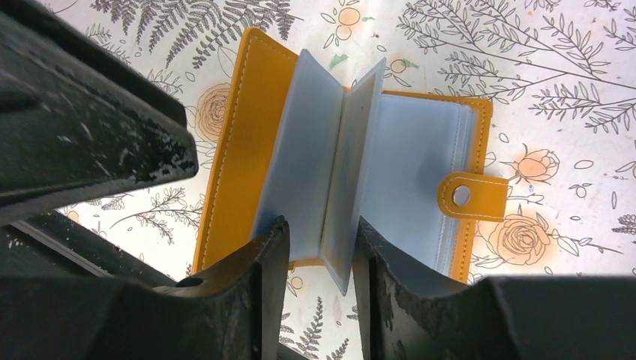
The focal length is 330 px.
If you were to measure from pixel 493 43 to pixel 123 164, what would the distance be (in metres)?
0.18

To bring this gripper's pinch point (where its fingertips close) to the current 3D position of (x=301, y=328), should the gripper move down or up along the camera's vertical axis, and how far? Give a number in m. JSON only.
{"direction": "down", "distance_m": 0.068}

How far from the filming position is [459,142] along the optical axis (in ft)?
0.56

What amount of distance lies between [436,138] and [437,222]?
4.4 centimetres

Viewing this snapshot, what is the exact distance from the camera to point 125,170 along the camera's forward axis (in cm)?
7.8

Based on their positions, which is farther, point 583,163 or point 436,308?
point 583,163

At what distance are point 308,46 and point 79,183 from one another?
0.512 feet

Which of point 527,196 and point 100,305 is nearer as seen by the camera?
point 100,305

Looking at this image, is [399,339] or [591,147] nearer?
[399,339]

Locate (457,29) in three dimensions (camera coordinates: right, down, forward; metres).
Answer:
(0.075, -0.085, 0.177)

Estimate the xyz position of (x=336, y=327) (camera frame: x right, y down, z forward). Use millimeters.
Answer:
(9, 84, 188)

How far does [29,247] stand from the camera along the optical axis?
0.24 m

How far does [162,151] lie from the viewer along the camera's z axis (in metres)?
0.08

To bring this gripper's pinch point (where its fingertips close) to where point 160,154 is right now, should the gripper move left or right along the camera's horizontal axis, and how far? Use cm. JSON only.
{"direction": "left", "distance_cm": 3.9}

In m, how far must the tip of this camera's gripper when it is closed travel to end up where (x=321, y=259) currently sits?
0.03

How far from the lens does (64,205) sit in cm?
7.5

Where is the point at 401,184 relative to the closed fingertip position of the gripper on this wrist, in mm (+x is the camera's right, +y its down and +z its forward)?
(42, -18, 15)

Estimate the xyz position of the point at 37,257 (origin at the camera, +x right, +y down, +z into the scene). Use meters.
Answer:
(-0.211, 0.055, 0.239)

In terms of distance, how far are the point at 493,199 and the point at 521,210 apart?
0.03 m

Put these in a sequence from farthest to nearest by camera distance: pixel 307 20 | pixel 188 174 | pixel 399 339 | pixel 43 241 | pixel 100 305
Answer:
pixel 43 241 → pixel 307 20 → pixel 188 174 → pixel 399 339 → pixel 100 305

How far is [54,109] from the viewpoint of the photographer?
6.6cm

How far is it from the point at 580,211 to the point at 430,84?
0.327ft

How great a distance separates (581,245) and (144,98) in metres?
0.20

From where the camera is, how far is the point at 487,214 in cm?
14.9

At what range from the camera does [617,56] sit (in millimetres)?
160

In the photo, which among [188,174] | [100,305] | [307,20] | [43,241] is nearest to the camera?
[100,305]

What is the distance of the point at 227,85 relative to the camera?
0.21 meters
